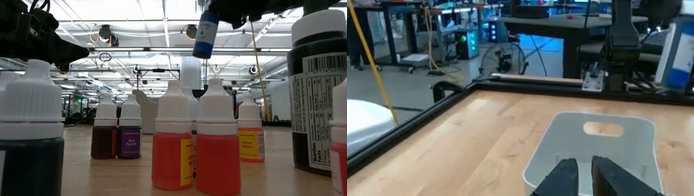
Ignoring sideways offset, the tray at (630, 141) is ahead of the fingertips along the approach axis by 28 centimeters.
Lining the jaws up with the held bottle at (680, 35) requires a translation of 12 centimeters right and 3 centimeters up.
To bring the tool in line with the tray at (630, 141), nudge it right.
Along the gripper's pointing direction, the held bottle at (680, 35) lies ahead of the fingertips by 22 centimeters.
